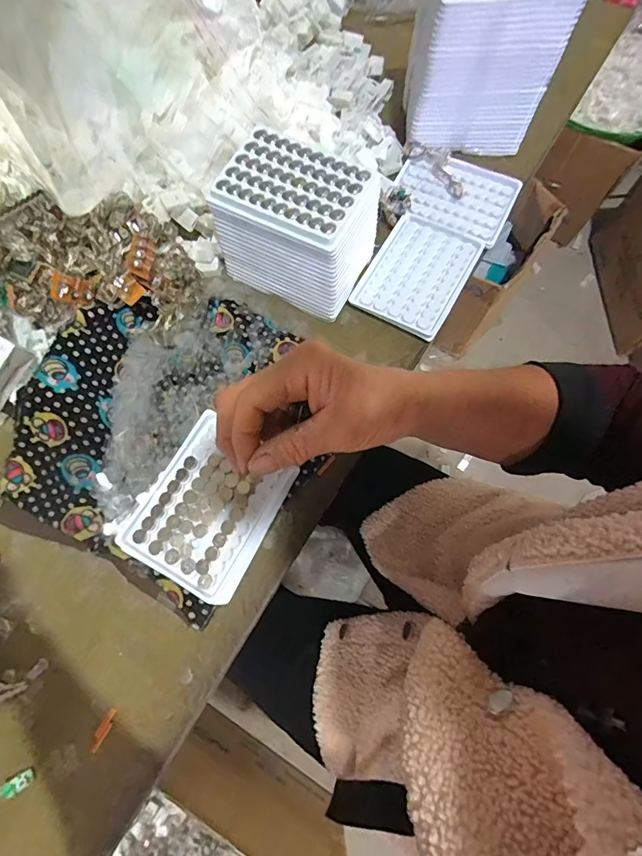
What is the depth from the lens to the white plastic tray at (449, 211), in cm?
49.3
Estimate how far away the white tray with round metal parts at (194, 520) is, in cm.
36.0
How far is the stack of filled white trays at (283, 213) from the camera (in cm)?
42.2
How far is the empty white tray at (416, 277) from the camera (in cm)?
45.7
